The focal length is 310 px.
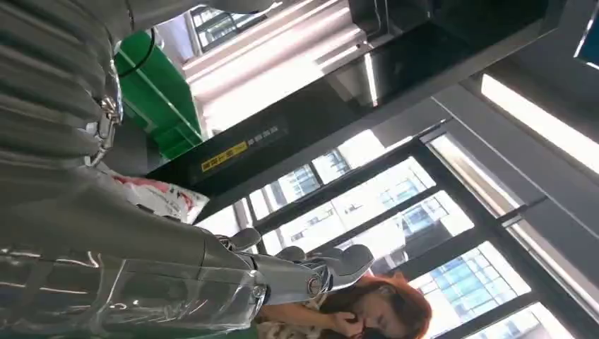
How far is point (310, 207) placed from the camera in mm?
3455

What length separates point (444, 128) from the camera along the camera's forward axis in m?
3.429

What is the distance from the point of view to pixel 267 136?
1.784 feet

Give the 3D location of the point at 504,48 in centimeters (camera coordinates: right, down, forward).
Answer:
(32.6, -19.7, 48.2)

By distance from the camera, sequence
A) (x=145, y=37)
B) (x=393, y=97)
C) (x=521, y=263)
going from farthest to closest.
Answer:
(x=521, y=263)
(x=145, y=37)
(x=393, y=97)

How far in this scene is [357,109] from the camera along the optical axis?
1.666ft

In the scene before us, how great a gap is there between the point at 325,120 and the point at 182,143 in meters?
0.426

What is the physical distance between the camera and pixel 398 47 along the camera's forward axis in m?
0.545

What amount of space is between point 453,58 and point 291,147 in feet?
0.976

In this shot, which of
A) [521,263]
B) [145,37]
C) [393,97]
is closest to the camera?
[393,97]

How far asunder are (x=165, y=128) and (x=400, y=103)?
21.07 inches

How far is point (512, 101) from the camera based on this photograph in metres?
2.183

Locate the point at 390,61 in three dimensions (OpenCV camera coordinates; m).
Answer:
(0.159, -0.194, 0.536)

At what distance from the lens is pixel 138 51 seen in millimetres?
803

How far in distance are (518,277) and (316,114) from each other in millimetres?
2725

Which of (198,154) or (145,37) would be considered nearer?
(198,154)

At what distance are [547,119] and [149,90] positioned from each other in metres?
2.256

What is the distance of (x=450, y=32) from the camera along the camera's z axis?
0.515m

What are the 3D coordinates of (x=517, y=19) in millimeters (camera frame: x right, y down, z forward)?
(340, -238, 473)

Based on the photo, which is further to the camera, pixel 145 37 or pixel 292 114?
pixel 145 37

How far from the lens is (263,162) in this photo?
513mm

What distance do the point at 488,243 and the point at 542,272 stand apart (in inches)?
16.06

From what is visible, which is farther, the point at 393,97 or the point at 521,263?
the point at 521,263
